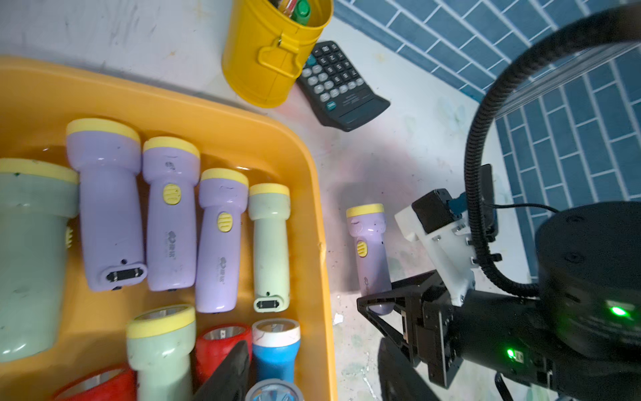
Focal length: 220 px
Before grasping the yellow pencil cup seen at x=270, y=43, what lateral and vertical alignment move is needed? Report lengths in centimetres. Count right and up as positive. -> [-4.1, 12.7]
In gripper terms, how much left/right and up/down until the tool tip points at the black calculator seen at x=344, y=101? Report lengths in centimetres. Positive means right and up. -> [4.6, 7.8]
How far is the yellow pencil cup seen at x=270, y=43 in front of your fingers, counting only the gripper's forward direction? Report lengths in centimetres. -> 19.7
Would a 20 cm advance of the TCP along its approach vector fall short of the black calculator seen at x=344, y=101? Yes or no? -> Yes.
